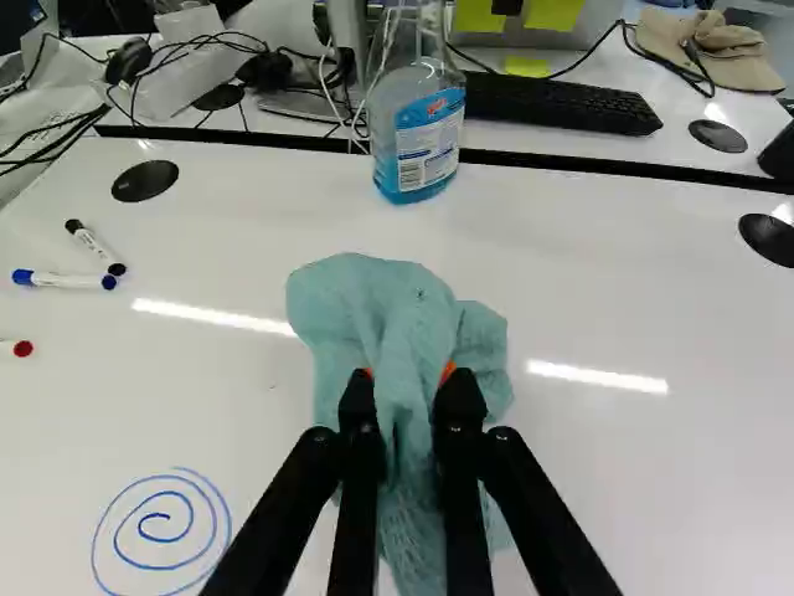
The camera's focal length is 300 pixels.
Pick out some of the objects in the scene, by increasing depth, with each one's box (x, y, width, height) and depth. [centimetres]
- blue spray bottle: [366, 0, 99, 204]; 28.3 cm
- black marker: [65, 219, 62, 58]; 31.7 cm
- black keyboard: [465, 71, 197, 66]; 44.6 cm
- black headphones: [104, 37, 49, 49]; 47.0 cm
- yellow sticky note: [504, 56, 47, 21]; 55.8 cm

